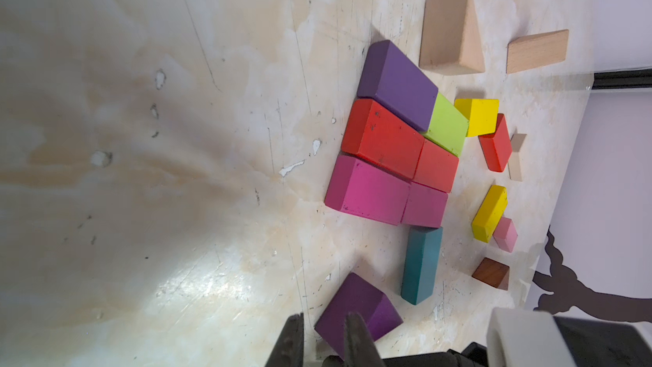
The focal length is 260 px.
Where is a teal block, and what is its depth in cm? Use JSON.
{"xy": [422, 261], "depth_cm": 21.3}
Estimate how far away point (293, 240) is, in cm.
14.4
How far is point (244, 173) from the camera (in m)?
0.119
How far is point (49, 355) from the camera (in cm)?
8.8
